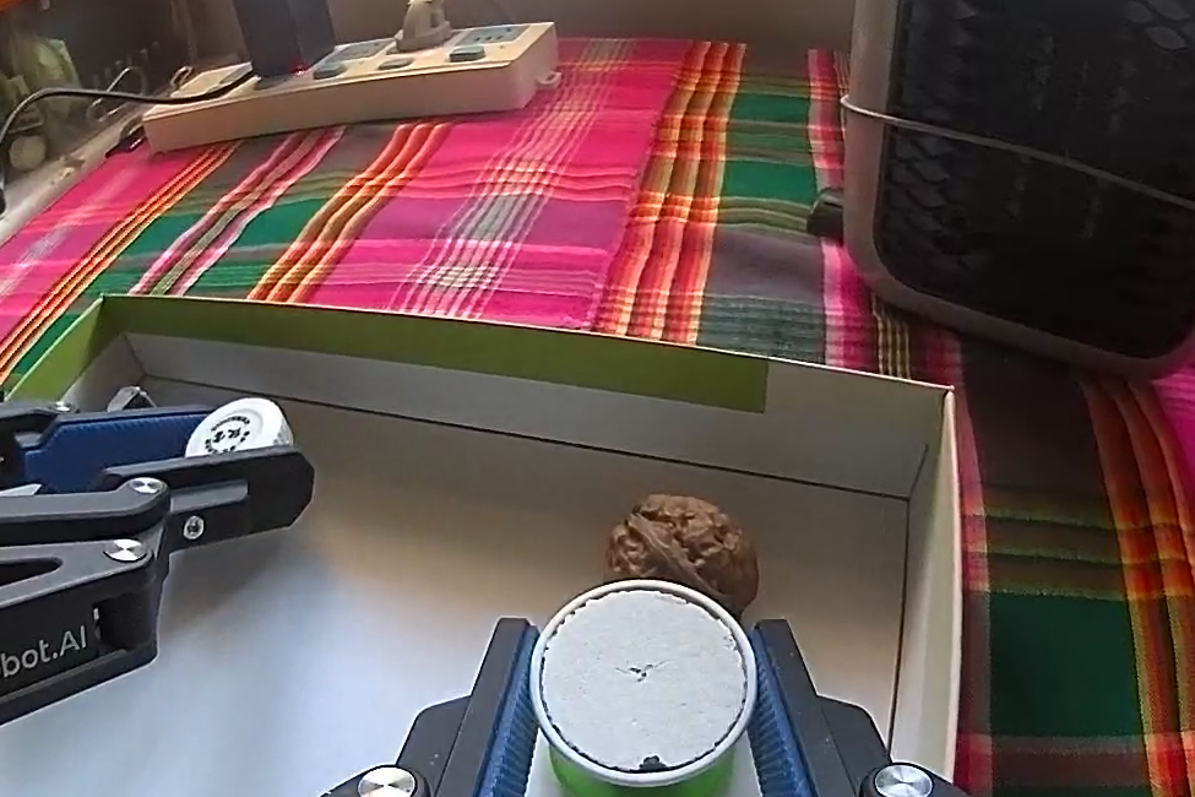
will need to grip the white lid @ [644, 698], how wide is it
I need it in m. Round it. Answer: 0.03 m
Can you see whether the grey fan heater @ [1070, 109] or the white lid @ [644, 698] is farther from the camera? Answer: The grey fan heater
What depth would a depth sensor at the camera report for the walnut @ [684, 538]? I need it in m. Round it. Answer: 0.13 m
